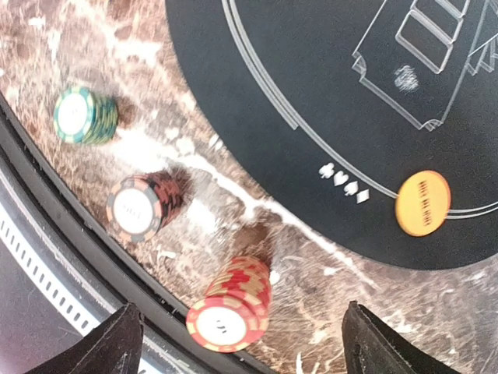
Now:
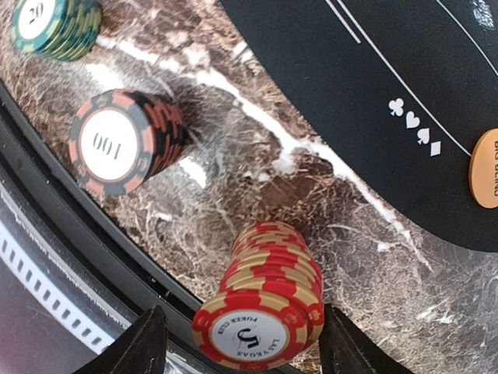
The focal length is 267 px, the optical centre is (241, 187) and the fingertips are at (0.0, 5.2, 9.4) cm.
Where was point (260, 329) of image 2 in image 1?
[226, 320]
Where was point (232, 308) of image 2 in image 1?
[208, 305]
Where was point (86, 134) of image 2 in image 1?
[117, 203]
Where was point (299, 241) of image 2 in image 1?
[258, 267]
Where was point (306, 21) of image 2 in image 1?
[258, 116]
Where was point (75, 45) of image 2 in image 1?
[101, 136]
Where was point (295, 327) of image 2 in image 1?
[247, 319]
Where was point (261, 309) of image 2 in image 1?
[225, 307]
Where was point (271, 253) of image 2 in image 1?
[234, 274]
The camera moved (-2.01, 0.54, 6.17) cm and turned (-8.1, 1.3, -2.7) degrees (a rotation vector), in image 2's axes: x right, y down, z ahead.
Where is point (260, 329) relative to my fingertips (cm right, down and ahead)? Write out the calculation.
In image 1: (226, 320)
Lens distortion: large, but it mostly cancels out here
Corrected for the turn = (226, 320) rotated by (8.1, -1.3, 2.7) degrees = (216, 275)
Disparity in y = 275 - 329 = -54 px
Pixels from centre = 275 - 187 = 88 px
Depth = (focal length * move down - pixels from centre * move ahead) / disparity = (267 * 0.54 - 88 * 6.17) / (-54) = (144.18 - 542.96) / (-54) = -398.78 / (-54) = 7.4 cm
Right of the camera ≈ 0.6 cm
Down from the camera ≈ 4.3 cm
From the fingertips = (right, down, depth) - fingertips = (0.6, 4.3, 7.4) - (0.0, 5.2, 9.4) = (0.6, -0.9, -2.0) cm
Would closing now pinch that exact spot? maybe
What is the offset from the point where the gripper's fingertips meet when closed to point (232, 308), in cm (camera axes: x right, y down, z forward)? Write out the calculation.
In image 1: (208, 305)
Lens distortion: too large to triangulate
Depth by eye ≈ 7.8 cm
Right of the camera ≈ -0.3 cm
Down from the camera ≈ 3.8 cm
From the fingertips = (right, down, depth) - fingertips = (-0.3, 3.8, 7.8) - (0.0, 5.2, 9.4) = (-0.3, -1.4, -1.6) cm
Would closing now pinch that exact spot? no
